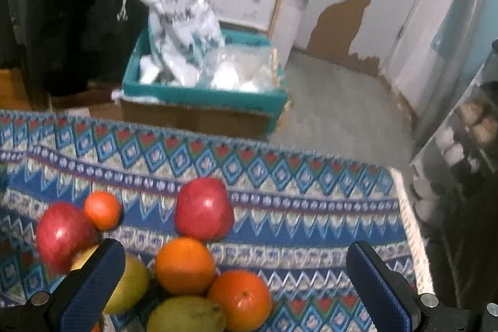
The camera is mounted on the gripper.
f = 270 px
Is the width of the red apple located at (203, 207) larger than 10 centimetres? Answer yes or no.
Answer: no
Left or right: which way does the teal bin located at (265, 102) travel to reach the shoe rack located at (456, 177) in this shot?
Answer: right
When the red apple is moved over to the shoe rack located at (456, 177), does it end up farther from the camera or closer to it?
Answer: farther
